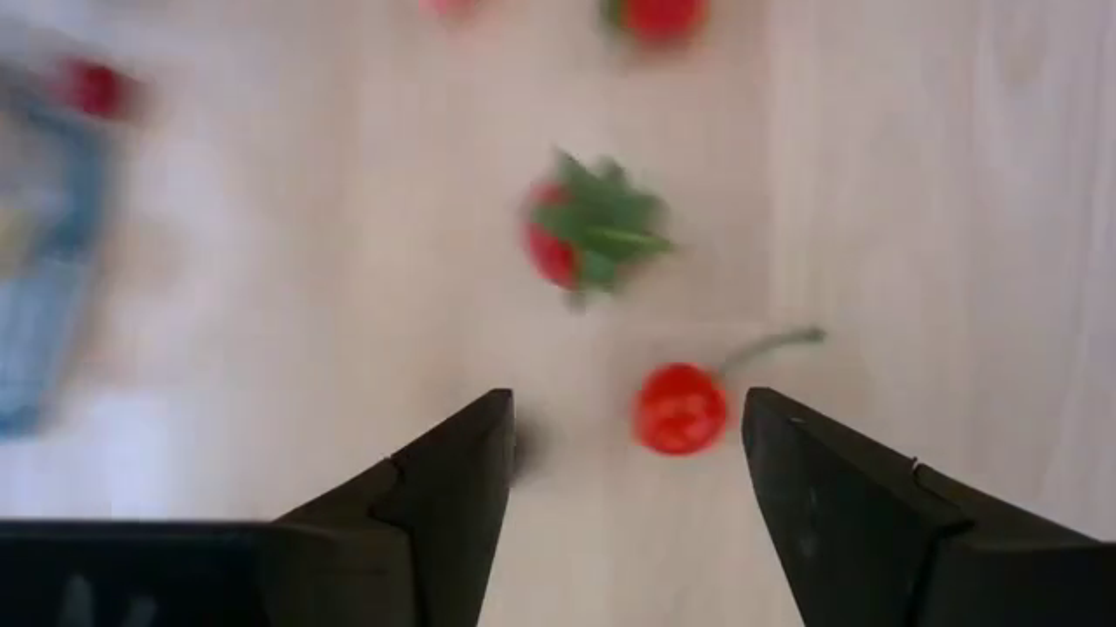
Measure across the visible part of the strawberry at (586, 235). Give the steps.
True span ≈ 3.4 cm
Edges: (549, 280), (628, 185)
Span in the image = sqrt((628 - 549)^2 + (280 - 185)^2) = 124 px
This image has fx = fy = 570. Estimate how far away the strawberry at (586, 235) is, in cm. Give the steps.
Depth = focal length * true span / span in the image = 570 * 3.4 / 124 = 15.6 cm
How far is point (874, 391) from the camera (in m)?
0.146
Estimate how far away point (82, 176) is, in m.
0.257
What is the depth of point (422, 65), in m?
0.196
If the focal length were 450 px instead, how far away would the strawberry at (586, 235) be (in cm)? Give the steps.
Depth = focal length * true span / span in the image = 450 * 3.4 / 124 = 12.3 cm
